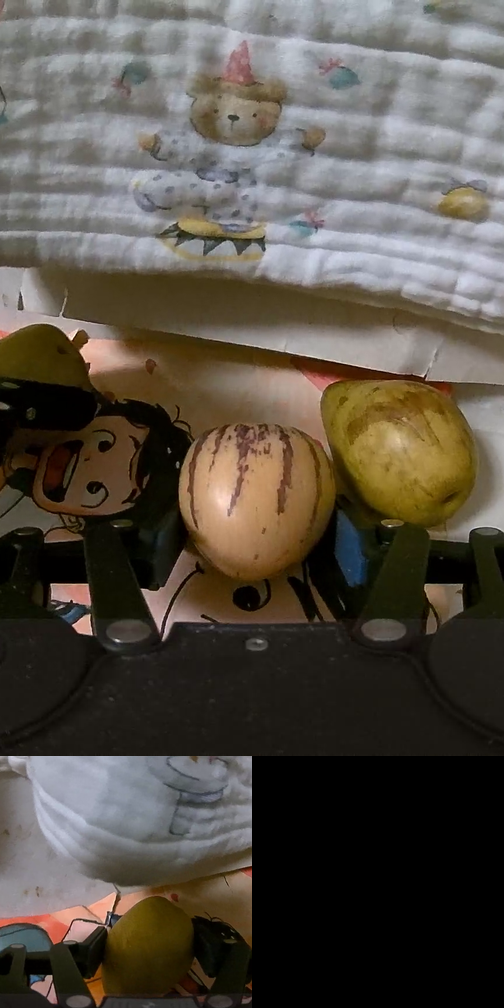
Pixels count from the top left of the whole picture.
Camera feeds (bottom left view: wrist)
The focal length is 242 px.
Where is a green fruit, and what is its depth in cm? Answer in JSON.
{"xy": [147, 943], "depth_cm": 12.1}
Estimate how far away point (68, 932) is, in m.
0.17
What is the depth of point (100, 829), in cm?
6.8
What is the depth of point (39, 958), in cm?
9.0
